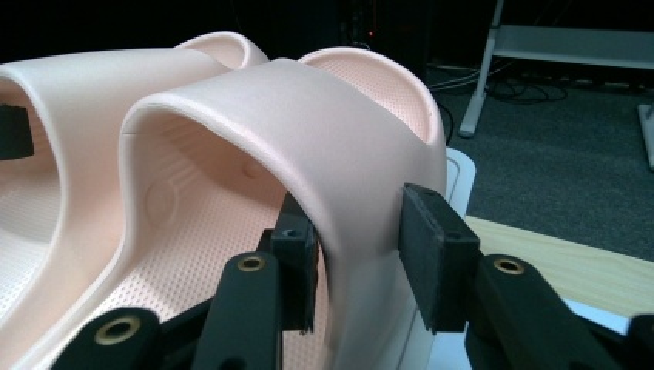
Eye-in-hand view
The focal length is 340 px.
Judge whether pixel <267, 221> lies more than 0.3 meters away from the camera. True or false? False
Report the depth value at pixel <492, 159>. Depth: 1.48 meters.
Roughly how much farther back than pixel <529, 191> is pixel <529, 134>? Just about 0.25 meters.
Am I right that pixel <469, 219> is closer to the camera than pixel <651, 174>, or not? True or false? True
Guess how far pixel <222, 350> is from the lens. Depth: 0.05 meters.
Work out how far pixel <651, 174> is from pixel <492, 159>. About 0.58 meters, straight-line.
